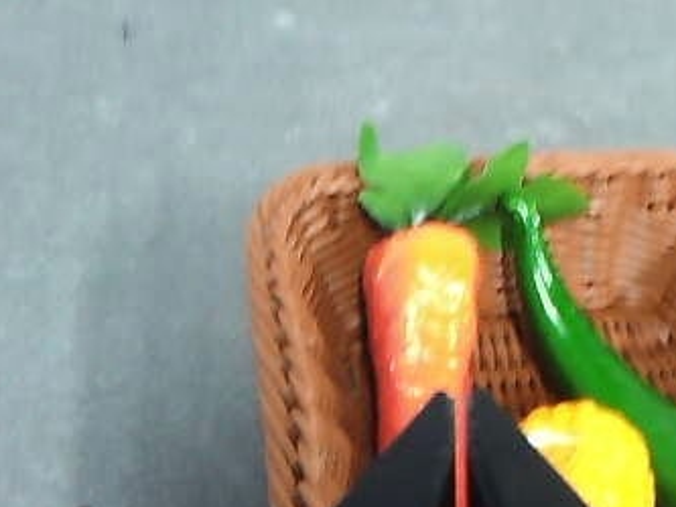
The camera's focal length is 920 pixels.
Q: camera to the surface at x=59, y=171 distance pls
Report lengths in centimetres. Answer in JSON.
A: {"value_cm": 40.9}
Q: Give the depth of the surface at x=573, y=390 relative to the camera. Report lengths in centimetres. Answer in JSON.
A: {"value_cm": 31.2}
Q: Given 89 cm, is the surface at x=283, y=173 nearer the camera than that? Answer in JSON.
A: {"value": true}
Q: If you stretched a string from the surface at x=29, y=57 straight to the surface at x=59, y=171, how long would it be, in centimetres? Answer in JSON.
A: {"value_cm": 7.9}
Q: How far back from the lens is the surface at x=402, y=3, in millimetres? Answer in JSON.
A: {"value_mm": 510}
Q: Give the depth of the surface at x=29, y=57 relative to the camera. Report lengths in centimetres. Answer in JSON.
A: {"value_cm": 45.5}
